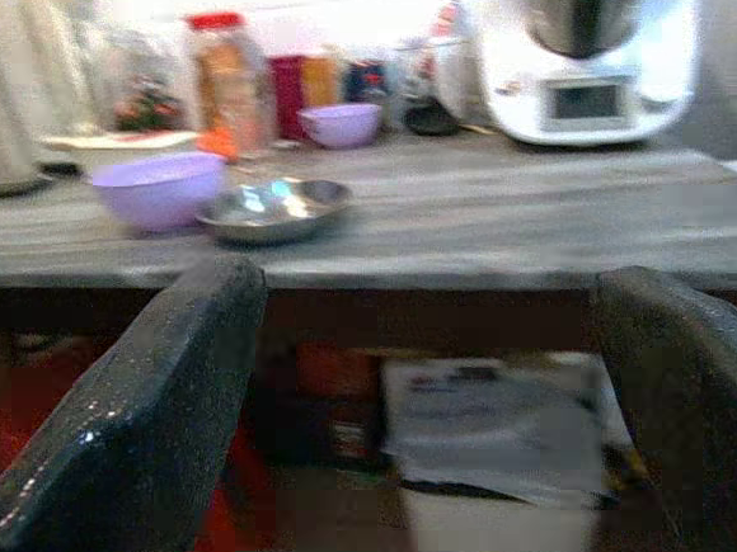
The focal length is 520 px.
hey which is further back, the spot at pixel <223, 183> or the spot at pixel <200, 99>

spot at pixel <200, 99>

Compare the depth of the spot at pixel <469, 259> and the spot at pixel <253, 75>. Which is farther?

spot at pixel <253, 75>

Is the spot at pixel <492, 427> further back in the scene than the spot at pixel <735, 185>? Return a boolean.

True

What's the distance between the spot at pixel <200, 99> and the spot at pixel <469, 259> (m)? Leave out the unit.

0.809

